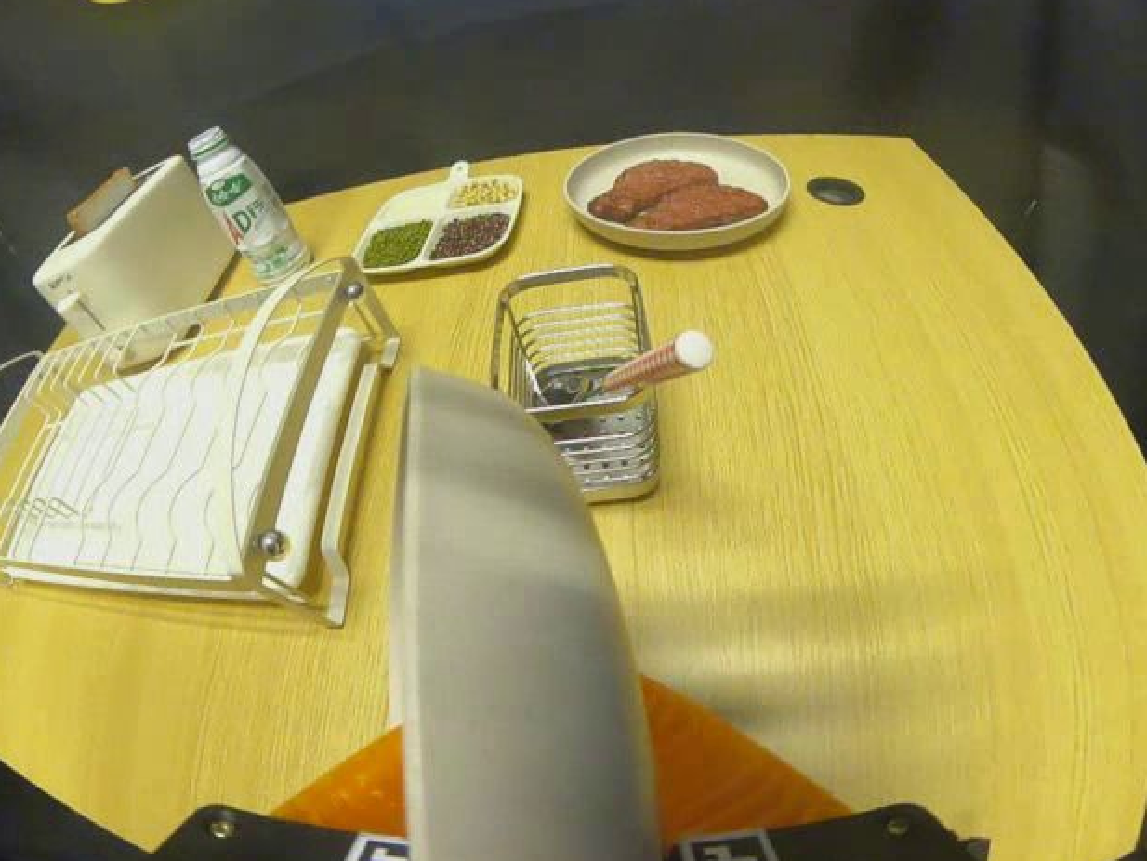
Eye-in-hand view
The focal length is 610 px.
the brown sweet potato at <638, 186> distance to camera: 0.496 m
